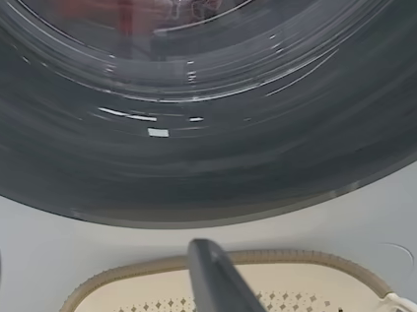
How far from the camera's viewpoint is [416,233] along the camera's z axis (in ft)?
1.543

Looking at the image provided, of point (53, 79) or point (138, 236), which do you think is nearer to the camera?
point (53, 79)

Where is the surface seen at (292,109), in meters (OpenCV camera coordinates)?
(0.051, -0.028, 0.330)

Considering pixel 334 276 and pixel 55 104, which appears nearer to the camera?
pixel 55 104

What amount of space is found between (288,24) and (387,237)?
8.94 inches

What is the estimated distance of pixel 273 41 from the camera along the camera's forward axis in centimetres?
34.5

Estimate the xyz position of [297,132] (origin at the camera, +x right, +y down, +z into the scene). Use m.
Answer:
(0.054, -0.014, 0.330)

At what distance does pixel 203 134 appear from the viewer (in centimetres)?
32.2

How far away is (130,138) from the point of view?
1.017 ft

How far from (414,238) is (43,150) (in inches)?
13.65

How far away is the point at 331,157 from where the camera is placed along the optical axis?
33.6 cm

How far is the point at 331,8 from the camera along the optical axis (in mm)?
338

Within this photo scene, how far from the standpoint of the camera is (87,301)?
1.244 feet

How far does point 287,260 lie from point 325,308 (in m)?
0.059

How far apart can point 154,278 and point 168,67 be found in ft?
0.599

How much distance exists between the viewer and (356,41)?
0.326m

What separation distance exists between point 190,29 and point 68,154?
0.146m

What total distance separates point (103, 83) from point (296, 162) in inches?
5.43

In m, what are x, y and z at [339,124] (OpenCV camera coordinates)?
(0.079, -0.018, 0.330)

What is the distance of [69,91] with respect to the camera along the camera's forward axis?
300 millimetres
